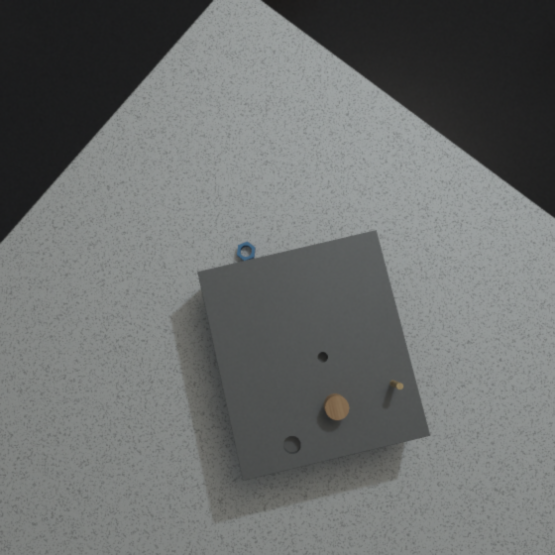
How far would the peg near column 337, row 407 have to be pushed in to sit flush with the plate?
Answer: about 1.5 cm
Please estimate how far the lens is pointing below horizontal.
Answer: about 83°
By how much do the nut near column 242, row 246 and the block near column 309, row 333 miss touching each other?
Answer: about 1.0 cm
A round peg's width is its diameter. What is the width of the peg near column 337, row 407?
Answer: about 1.8 cm
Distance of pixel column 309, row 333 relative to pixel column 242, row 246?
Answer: about 11.7 cm
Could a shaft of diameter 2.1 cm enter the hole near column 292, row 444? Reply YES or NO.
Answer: NO
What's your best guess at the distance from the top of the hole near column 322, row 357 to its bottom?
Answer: about 0.9 cm
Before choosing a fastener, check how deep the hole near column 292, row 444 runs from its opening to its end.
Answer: about 0.7 cm
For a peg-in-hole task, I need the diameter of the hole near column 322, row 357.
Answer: about 0.8 cm
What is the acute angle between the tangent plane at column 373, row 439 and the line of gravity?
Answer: about 90°
